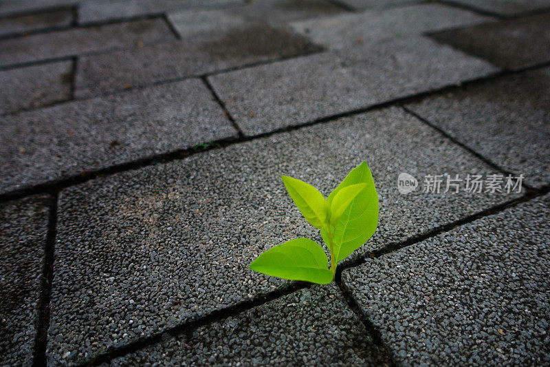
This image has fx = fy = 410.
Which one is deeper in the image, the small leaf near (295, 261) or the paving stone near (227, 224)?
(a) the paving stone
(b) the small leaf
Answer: (a) the paving stone
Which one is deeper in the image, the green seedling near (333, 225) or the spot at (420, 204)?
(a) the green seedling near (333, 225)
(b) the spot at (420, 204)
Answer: (b) the spot at (420, 204)
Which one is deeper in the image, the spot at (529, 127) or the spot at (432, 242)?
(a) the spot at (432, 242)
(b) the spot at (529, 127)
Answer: (b) the spot at (529, 127)
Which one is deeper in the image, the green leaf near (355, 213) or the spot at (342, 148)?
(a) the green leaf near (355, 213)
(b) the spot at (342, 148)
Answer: (b) the spot at (342, 148)
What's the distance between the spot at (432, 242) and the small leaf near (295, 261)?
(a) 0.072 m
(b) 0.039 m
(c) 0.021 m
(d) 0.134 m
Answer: (a) 0.072 m
